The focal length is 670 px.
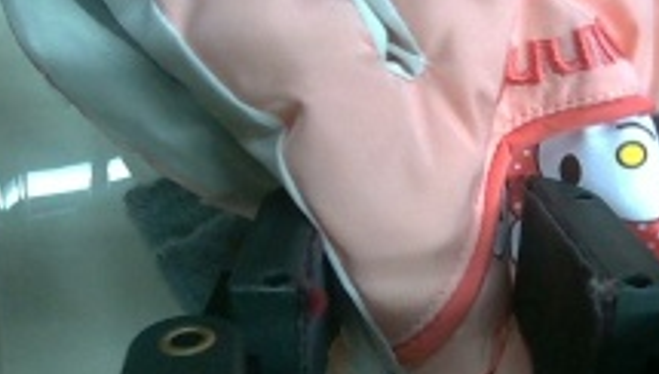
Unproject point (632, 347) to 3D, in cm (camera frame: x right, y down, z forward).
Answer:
(3.4, 1.8, 7.1)

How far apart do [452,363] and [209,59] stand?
0.056 metres

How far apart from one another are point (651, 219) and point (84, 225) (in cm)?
12.5

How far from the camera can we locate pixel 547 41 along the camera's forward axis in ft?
0.342

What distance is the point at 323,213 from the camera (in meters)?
0.084

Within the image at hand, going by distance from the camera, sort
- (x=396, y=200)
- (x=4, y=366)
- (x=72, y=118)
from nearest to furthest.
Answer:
(x=396, y=200), (x=4, y=366), (x=72, y=118)

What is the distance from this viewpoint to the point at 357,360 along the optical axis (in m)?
0.101

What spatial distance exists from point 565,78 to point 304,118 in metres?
0.047

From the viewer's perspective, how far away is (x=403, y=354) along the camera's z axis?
0.330ft

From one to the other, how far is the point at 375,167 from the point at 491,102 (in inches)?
1.09

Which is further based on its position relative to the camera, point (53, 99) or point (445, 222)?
point (53, 99)

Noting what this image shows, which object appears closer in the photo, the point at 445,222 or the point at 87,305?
the point at 445,222

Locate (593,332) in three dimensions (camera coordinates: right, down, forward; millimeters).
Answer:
(29, 16, 72)

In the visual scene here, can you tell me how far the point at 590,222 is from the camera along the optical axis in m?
0.083

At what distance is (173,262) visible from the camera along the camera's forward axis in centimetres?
16.3

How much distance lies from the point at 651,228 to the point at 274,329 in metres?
0.066

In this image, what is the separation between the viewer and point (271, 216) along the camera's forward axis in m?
0.088

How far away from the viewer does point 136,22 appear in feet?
0.279

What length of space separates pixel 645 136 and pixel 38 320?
0.432 feet

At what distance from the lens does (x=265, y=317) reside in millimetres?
70

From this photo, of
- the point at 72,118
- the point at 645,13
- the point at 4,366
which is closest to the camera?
the point at 645,13

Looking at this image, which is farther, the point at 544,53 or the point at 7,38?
the point at 7,38

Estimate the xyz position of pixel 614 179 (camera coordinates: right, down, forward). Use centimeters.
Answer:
(4.5, -0.1, 10.1)
